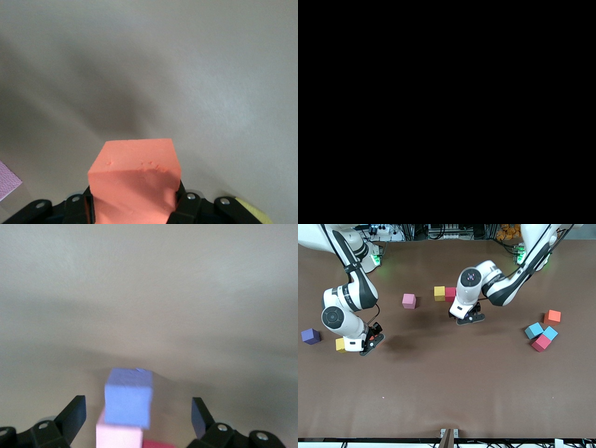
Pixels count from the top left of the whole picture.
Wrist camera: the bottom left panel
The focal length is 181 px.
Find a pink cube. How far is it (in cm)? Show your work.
Pixel: (119, 437)
Endpoints: (96, 429), (140, 429)
Span in the image = 140 - 96 = 44 px
True span: about 6.3 cm
Distance from the camera = focal length * true span / span in the image = 181 * 6.3 / 44 = 25.9 cm
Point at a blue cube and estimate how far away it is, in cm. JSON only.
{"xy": [128, 397], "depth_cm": 24.2}
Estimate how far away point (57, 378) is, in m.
0.299
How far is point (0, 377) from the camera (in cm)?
29.9
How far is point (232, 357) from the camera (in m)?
0.290
